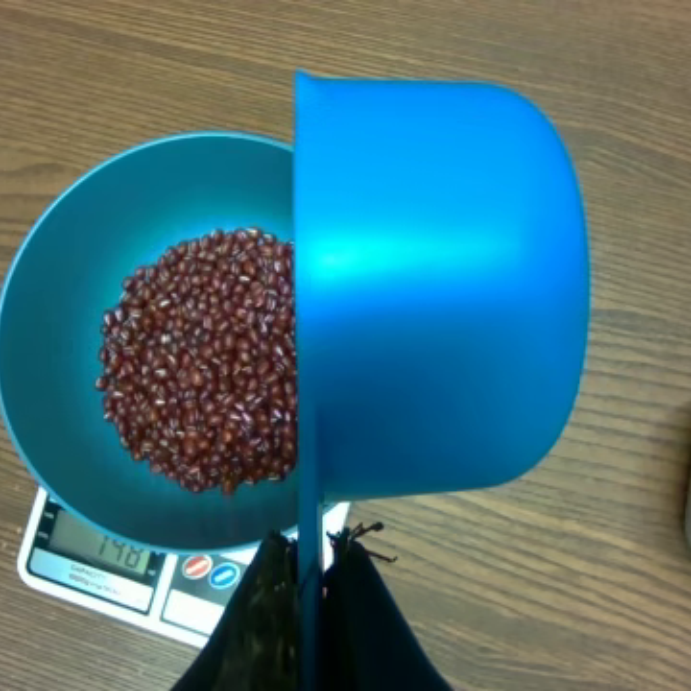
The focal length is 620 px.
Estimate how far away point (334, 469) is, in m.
0.093
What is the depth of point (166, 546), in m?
0.228
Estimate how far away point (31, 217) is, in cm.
36.0
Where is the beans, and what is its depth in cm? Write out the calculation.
Position in the image: (200, 356)
Edges: (191, 240), (199, 489)
Apparent span = sqrt((199 - 191)^2 + (489 - 240)^2) = 249 px
Physical span ≈ 11.9 cm
Distance = focal length * physical span / apparent span = 620 * 11.9 / 249 = 29.6 cm
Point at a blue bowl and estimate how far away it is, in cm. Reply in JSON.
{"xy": [35, 329], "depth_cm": 26.0}
